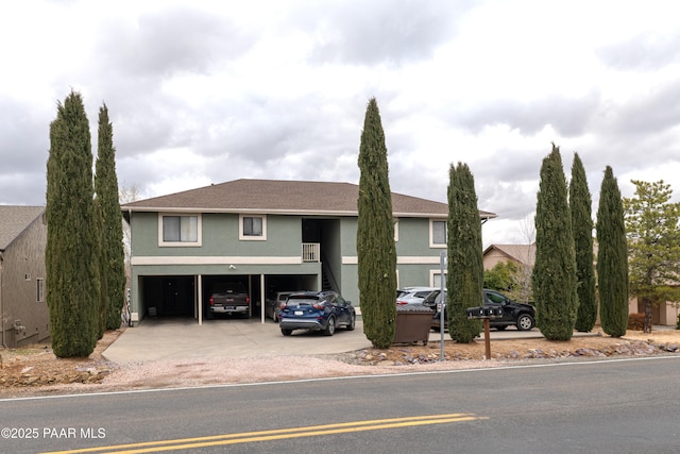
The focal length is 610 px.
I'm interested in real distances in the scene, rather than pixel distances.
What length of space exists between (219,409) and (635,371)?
8876 millimetres

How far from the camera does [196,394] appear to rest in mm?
10180

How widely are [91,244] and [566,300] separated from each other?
44.2 feet

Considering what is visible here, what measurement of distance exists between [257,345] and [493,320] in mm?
9314

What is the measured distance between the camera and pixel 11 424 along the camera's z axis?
790cm

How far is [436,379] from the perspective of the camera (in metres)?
11.7

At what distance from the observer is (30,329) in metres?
24.8

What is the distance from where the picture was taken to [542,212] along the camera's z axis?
18703 mm

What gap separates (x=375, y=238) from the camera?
1625 centimetres

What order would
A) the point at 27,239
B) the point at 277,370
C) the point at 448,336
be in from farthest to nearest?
the point at 27,239, the point at 448,336, the point at 277,370

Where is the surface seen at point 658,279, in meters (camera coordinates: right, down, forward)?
(13.97, 2.28, 26.62)

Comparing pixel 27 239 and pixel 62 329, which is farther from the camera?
pixel 27 239

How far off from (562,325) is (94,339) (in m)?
13.1

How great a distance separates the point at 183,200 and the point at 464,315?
14.4 metres

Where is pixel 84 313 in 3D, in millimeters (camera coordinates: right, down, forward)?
(-5983, 2015, 14203)

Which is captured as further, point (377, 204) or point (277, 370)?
point (377, 204)

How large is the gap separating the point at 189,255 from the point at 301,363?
13.5 m

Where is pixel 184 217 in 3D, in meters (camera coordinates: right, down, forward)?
(-6.74, -0.41, 26.27)

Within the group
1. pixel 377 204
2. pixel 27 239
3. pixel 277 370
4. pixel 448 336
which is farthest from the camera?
pixel 27 239

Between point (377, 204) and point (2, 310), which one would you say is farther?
point (2, 310)

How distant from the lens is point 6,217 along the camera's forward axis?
26016 millimetres

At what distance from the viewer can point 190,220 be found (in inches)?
1037

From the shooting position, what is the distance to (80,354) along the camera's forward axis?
14.4 metres
